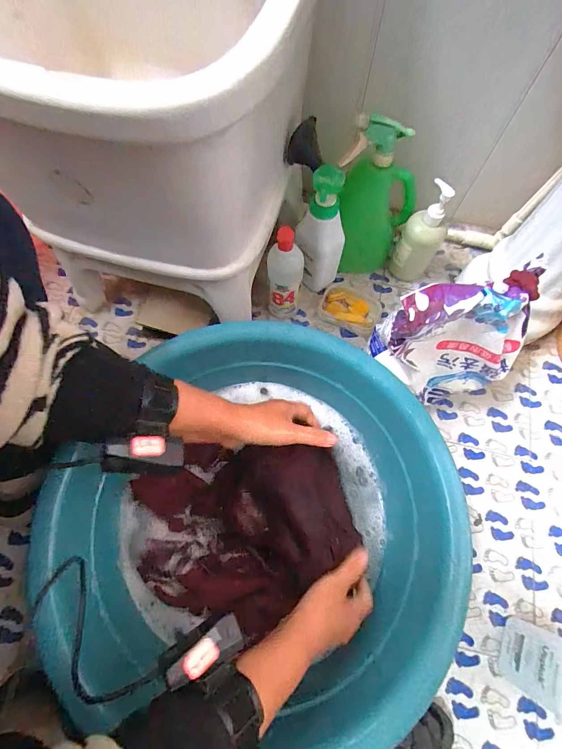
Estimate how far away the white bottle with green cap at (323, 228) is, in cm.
59.8
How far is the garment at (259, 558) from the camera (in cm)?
46.7
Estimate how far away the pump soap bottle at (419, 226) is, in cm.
64.4
